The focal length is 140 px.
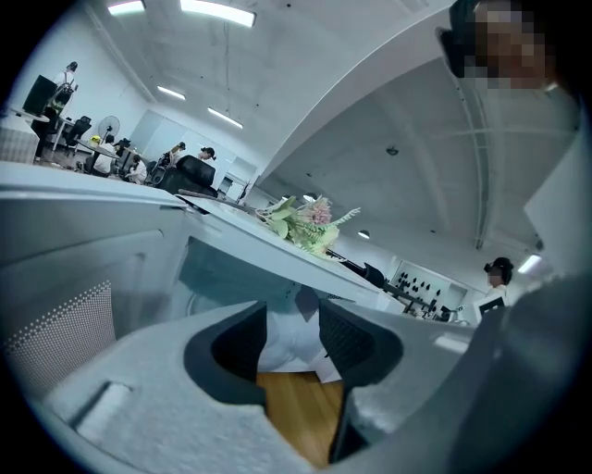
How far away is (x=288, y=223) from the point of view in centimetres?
24.7

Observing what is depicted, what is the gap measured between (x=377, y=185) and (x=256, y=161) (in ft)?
12.501

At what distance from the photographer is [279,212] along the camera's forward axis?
24.9cm

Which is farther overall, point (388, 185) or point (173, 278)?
point (388, 185)

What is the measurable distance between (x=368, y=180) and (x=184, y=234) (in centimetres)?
376.3

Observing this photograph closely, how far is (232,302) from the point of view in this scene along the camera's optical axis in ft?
1.023

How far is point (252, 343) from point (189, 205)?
0.129 meters

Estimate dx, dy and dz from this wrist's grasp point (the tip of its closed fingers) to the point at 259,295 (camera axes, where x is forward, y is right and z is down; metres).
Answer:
(0.295, -0.118, 0.139)

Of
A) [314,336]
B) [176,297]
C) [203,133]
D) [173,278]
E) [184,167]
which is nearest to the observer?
[173,278]

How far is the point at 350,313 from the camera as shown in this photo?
0.222 ft

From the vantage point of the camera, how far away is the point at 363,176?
3.017 meters

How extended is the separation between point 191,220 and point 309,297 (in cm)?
32.0

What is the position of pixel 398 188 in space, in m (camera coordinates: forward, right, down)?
(2.698, 2.378, -1.055)

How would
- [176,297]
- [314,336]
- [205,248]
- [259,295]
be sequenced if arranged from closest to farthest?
1. [176,297]
2. [314,336]
3. [205,248]
4. [259,295]

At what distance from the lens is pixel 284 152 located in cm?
222.3

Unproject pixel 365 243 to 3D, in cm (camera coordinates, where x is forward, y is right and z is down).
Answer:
(576.2, 313.3, 43.7)

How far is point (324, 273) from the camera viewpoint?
18.8 centimetres

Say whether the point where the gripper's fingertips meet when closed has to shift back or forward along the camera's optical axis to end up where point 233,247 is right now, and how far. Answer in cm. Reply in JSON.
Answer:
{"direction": "forward", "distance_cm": 3.3}

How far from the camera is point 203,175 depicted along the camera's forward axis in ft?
3.157

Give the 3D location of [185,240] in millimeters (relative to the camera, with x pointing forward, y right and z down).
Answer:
(125, -116, 7)

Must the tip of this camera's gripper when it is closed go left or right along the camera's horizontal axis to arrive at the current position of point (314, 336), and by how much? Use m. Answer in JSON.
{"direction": "right", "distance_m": 0.036}

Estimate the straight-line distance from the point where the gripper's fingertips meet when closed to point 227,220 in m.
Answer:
0.106

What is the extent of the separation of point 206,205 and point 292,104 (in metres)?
3.286

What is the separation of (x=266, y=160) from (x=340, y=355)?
16.891ft

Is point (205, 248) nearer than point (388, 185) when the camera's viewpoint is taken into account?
Yes

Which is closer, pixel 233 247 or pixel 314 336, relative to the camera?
pixel 233 247

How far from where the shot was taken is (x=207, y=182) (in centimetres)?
101.5
